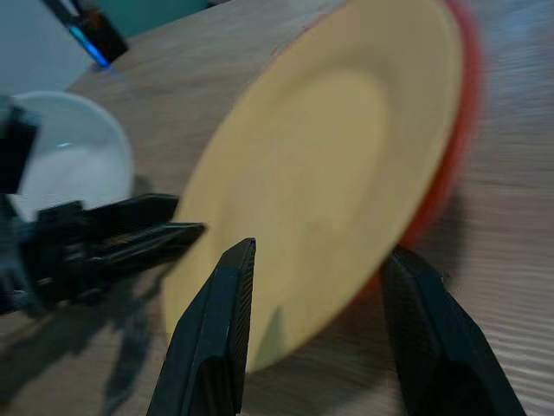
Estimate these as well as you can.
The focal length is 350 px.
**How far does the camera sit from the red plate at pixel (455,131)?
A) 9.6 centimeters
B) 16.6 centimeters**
A)

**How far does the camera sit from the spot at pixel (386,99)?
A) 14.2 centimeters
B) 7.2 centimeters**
A)

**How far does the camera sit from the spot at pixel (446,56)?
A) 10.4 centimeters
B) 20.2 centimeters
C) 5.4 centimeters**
A)

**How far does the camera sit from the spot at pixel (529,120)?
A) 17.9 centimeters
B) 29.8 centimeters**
A)

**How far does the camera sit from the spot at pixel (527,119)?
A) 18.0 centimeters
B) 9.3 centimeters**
A)

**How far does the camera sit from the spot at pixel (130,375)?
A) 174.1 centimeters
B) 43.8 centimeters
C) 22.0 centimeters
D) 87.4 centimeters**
C)

